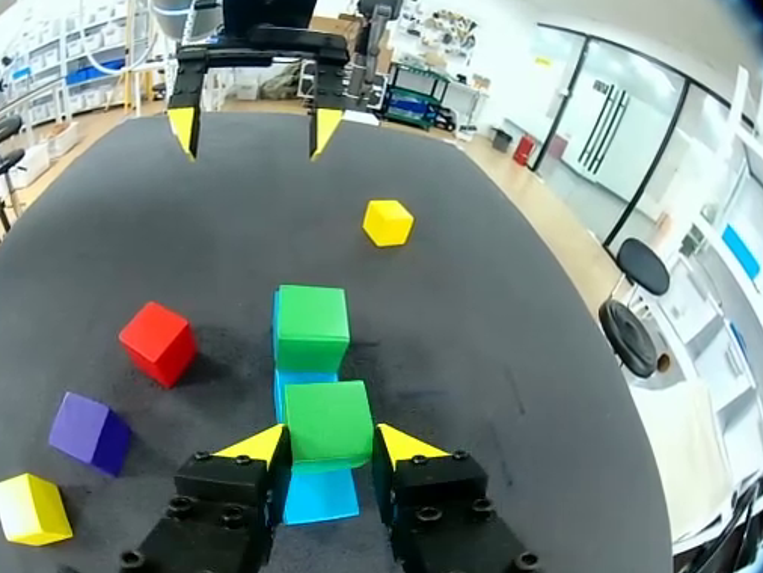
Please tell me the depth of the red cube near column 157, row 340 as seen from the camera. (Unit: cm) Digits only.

14.3

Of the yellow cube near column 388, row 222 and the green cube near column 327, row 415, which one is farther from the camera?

yellow cube

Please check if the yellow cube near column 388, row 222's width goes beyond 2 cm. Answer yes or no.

yes

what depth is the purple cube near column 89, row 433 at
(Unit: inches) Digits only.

4.0

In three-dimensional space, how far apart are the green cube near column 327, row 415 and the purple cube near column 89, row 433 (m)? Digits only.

0.111

